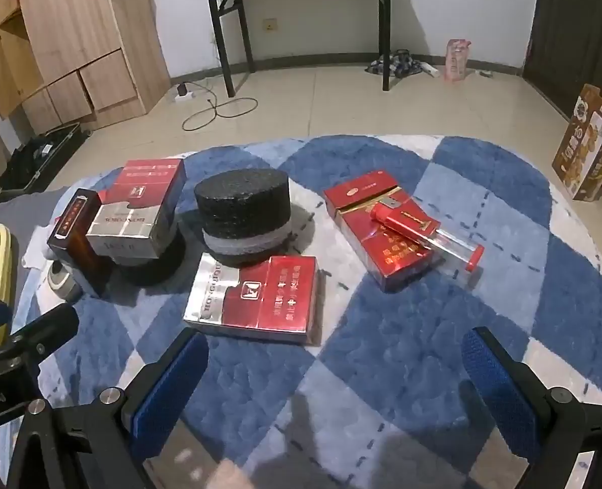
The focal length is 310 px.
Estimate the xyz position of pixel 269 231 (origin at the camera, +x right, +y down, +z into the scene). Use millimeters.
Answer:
(-22, -9, 218)

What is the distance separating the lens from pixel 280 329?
0.193m

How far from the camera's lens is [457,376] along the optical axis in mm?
170

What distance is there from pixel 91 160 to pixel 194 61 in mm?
969

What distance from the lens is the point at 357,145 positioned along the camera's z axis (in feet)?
1.020

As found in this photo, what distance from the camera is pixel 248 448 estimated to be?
0.546 feet

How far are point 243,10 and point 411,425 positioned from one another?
2135mm

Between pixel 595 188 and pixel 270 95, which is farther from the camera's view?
pixel 270 95

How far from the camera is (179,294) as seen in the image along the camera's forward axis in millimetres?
248

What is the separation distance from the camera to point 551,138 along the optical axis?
1206 mm

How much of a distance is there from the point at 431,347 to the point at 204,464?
0.552ft

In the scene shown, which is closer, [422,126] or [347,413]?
[347,413]

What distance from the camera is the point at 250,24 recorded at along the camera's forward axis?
166.9 cm

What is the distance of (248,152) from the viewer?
341mm

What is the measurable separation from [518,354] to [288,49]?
7.107 feet

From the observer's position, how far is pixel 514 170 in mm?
265

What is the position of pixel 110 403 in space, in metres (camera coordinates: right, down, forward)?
(-0.052, 0.042, 0.066)

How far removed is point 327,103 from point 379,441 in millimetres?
1622

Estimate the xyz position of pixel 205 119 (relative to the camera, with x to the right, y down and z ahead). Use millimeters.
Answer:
(-527, -669, 1559)

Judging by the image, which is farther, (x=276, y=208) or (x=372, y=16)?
(x=372, y=16)

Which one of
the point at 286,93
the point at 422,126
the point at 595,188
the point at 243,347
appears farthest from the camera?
the point at 286,93

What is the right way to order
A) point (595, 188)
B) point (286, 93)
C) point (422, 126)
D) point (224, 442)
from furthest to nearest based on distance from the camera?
point (286, 93) > point (422, 126) > point (595, 188) > point (224, 442)

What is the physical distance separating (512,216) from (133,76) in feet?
6.587
